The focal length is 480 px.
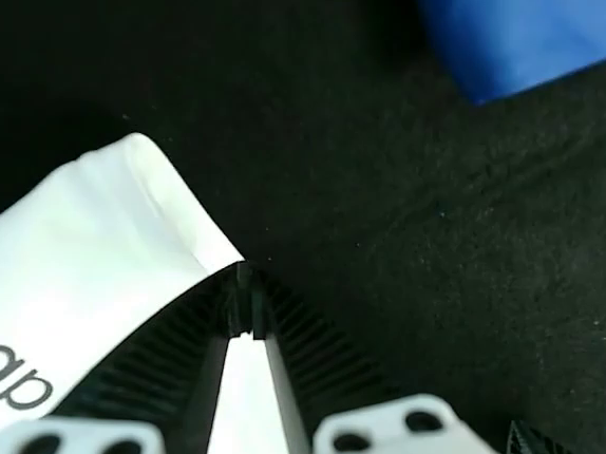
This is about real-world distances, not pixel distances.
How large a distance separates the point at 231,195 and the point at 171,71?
0.055 m

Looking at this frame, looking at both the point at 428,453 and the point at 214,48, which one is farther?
the point at 214,48

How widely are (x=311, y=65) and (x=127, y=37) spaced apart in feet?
0.245

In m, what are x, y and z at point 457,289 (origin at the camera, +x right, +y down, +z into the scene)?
(0.062, 0.025, 0.191)

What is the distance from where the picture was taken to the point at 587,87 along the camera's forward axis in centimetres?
17.7

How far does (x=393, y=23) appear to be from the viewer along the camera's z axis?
184mm

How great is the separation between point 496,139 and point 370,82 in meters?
0.053

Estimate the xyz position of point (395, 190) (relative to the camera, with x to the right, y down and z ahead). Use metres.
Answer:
(0.037, -0.015, 0.190)

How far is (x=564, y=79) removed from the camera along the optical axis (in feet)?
0.584

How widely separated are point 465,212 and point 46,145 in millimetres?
175

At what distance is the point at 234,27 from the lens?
0.188 meters

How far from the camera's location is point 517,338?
19.1 centimetres

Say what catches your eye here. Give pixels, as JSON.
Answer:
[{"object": "white shirt", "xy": [79, 250]}]

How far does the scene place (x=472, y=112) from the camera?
0.603 feet

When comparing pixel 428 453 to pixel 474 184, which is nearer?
pixel 428 453

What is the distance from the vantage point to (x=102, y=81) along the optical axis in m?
0.193

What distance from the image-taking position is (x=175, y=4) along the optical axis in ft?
0.615
